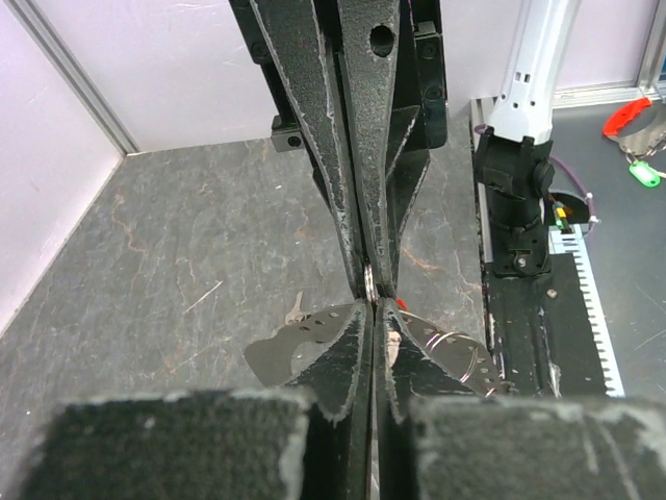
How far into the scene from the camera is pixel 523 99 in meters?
0.454

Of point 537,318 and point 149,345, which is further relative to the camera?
point 149,345

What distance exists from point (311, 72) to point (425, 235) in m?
0.509

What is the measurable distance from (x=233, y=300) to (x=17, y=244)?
40.6 cm

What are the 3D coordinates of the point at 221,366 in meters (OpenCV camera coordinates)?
(-0.138, 0.145, 0.579)

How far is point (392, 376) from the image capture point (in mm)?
84

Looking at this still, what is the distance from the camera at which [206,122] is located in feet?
3.075

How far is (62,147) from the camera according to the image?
2.882 ft

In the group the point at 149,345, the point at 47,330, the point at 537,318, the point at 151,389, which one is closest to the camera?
the point at 537,318

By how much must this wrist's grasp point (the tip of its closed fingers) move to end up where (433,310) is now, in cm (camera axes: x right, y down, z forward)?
(11.1, 5.6, 40.0)

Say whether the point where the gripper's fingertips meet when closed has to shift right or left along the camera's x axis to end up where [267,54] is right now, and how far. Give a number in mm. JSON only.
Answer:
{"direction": "left", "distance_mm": 35}

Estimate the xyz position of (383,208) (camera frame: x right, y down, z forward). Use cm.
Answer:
(1.6, -1.3, 14.0)

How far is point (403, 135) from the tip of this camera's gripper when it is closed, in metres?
0.064

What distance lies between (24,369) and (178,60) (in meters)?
0.559

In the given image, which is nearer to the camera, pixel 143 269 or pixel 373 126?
pixel 373 126

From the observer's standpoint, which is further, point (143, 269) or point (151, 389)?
point (143, 269)

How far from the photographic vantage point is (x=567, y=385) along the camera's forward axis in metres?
0.444

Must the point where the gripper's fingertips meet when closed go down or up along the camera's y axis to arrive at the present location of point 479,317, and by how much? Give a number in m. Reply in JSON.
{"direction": "down", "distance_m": 0.062}

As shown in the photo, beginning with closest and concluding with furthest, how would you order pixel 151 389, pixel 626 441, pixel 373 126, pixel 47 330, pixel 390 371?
pixel 626 441
pixel 390 371
pixel 373 126
pixel 151 389
pixel 47 330

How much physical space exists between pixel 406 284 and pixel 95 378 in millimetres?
425

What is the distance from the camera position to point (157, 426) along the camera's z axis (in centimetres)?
3.4

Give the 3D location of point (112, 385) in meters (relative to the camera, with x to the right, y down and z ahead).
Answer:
(-0.278, 0.173, 0.603)

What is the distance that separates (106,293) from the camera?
72.0 centimetres

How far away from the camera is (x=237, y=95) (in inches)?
34.50

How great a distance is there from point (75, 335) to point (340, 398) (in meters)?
0.715

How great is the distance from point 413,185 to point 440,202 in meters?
0.505

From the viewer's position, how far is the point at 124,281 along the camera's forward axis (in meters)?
0.728
